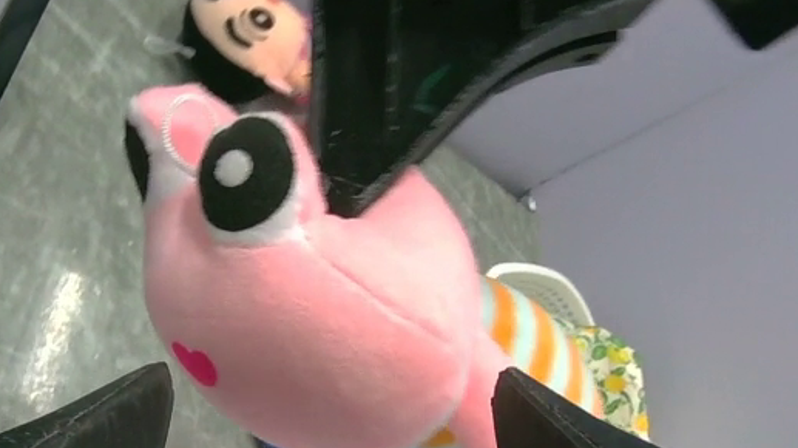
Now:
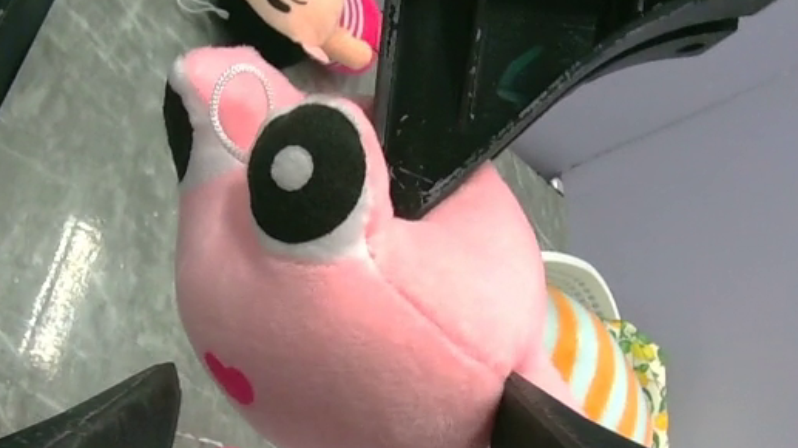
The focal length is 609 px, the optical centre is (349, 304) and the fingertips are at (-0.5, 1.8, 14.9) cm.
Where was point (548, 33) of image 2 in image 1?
[454, 52]
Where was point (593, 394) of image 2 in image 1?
[536, 366]
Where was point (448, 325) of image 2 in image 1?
[376, 289]
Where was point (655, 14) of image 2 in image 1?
[540, 31]
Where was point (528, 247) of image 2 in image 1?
[452, 235]
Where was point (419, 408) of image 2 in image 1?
[357, 362]
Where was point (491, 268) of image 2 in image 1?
[416, 248]
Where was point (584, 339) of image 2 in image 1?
[522, 317]
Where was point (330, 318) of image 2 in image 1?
[274, 290]
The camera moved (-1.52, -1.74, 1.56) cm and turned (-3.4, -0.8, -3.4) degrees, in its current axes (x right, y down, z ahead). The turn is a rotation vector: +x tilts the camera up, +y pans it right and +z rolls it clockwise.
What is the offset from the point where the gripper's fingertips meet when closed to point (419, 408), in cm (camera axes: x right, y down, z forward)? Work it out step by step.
In image 1: (357, 362)
Lens distortion: small
With the camera's turn undone = (357, 362) rotated by (3.4, 0.8, 3.4) degrees = (363, 326)
Parallax in y = 326 - 408 = -82 px
Pixels from centre = 326 - 304 = 22 px
Depth = (focal length * move down - pixels from centre * move ahead) / parallax = (609 * (-1.74) - 22 * 1.56) / (-82) = (-1059.66 - 34.32) / (-82) = -1093.98 / (-82) = 13.3 cm
Right of the camera = (x - centre x) * depth / focal length = (419 - 349) * 13.3 / 609 = 1.5 cm
Down from the camera = (y - centre y) * depth / focal length = (408 - 304) * 13.3 / 609 = 2.3 cm
From the fingertips = (right, down, depth) - fingertips = (1.5, 2.3, 13.3) - (-0.5, 1.8, 14.9) = (2.0, 0.5, -1.6) cm
Would the fingertips close on that exact spot? maybe
